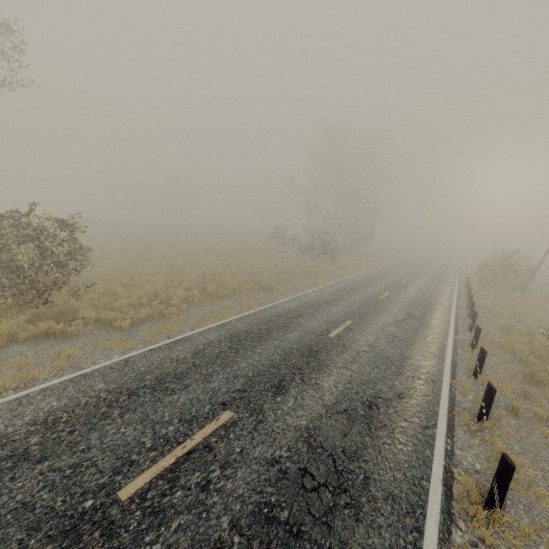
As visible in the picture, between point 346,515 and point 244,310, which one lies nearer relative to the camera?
point 346,515

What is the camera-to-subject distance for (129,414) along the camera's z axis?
17.2ft

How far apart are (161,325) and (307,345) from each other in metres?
5.17

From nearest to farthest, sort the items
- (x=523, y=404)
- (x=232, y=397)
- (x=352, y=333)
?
(x=232, y=397) → (x=523, y=404) → (x=352, y=333)

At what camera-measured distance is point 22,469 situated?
4.00 metres

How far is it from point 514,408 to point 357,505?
19.2 ft

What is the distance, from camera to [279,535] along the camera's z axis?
11.7 feet

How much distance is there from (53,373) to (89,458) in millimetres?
3384

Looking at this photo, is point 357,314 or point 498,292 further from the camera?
point 498,292

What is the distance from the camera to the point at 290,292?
51.2 feet

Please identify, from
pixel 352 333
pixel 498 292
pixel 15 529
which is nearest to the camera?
pixel 15 529

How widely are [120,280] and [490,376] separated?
644 inches

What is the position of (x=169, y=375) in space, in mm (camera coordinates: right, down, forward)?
(-2538, 2434, 6629)

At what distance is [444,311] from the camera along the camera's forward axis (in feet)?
49.6

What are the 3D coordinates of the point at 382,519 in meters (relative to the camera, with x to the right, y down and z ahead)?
(1.55, 3.53, 3.96)

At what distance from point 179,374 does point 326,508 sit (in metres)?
4.20

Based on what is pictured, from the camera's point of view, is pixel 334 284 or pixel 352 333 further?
pixel 334 284

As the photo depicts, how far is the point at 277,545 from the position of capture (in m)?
3.46

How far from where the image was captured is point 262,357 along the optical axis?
7.90 m

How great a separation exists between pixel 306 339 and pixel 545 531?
20.6 ft
